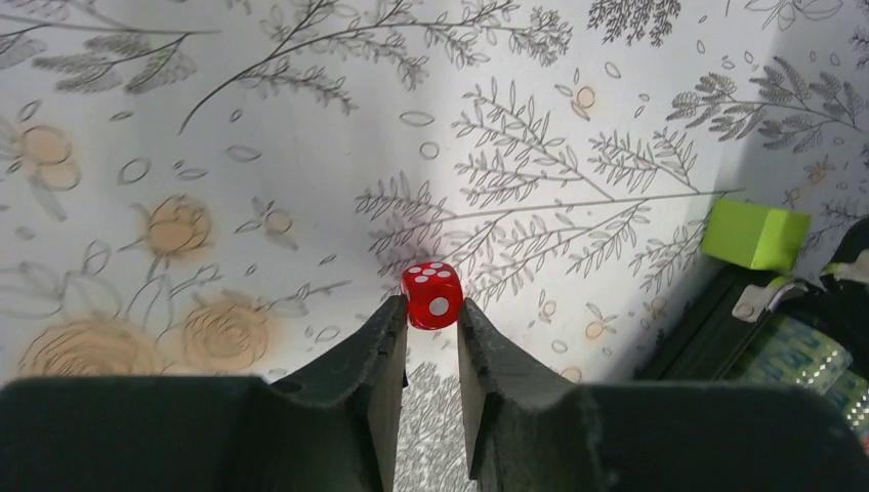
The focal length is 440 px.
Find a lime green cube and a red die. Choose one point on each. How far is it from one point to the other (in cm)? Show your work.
Lime green cube: pixel (755, 233), depth ≈ 17.3 cm
Red die: pixel (429, 279), depth ≈ 14.3 cm
Gap in the image plane ≈ 13.0 cm
Depth gap = 17.3 - 14.3 = 3.0 cm
Distance = √(gap in the image plane² + depth gap²) = √(13.0² + 3.0²) = 13.3 cm
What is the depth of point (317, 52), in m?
0.133
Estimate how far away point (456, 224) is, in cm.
16.1
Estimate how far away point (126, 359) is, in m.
0.142
